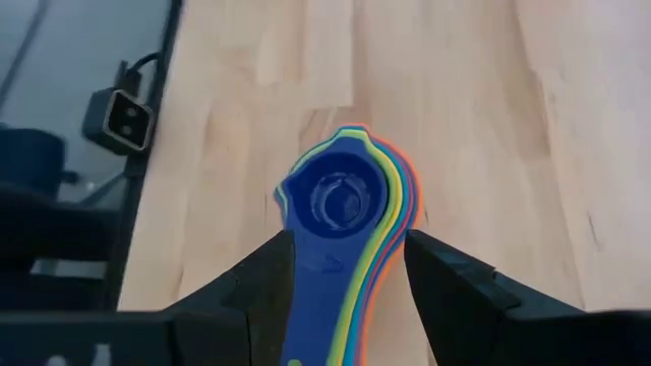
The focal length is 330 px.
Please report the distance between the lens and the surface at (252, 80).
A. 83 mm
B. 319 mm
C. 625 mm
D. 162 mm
B
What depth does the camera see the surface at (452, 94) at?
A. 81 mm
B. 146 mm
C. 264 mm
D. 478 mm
C
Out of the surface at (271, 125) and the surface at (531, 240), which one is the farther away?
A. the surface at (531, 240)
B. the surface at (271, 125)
B
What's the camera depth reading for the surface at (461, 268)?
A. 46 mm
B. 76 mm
B
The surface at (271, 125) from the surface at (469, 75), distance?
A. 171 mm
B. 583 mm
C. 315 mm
A
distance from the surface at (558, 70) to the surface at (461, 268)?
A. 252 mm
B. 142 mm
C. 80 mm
A
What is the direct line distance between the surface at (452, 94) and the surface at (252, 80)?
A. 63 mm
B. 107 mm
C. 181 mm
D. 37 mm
C
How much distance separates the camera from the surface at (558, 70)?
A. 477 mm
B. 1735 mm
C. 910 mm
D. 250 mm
D
